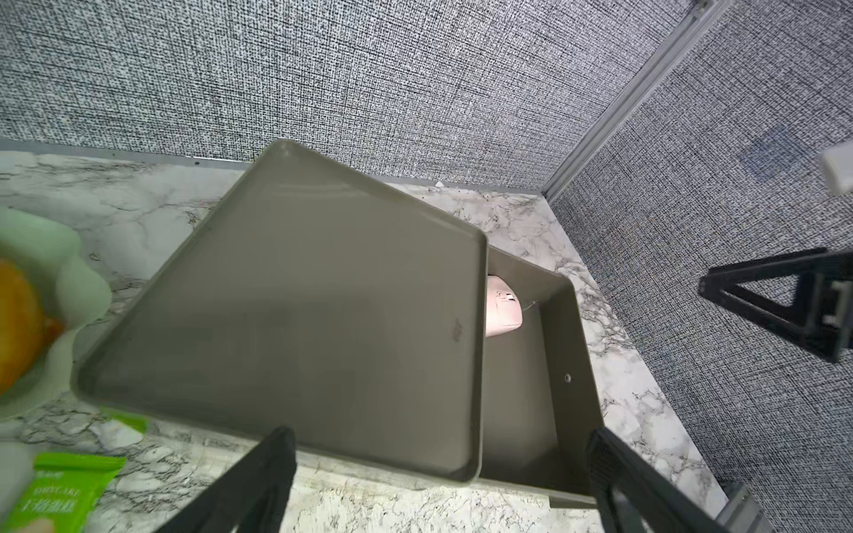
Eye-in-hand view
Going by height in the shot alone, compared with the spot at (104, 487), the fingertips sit higher.
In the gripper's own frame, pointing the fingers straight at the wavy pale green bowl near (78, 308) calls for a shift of 31.7 centimeters to the left and 6.2 centimeters down.
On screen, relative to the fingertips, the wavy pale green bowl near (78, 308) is higher.
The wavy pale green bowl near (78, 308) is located 36.1 centimeters from the end effector's fingertips.
